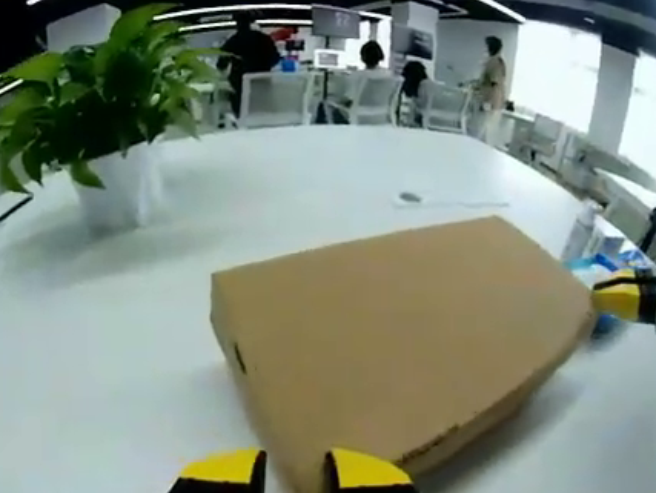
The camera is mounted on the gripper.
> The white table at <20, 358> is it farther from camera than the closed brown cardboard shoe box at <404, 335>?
Yes
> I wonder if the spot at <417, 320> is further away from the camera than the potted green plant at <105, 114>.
No
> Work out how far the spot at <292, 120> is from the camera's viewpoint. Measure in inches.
Close to 83.8 inches.
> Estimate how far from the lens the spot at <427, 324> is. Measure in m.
The camera is 0.184 meters from the spot at <427, 324>.
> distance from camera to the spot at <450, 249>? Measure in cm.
Estimated at 25.3 centimeters.
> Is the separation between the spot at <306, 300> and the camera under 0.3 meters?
Yes
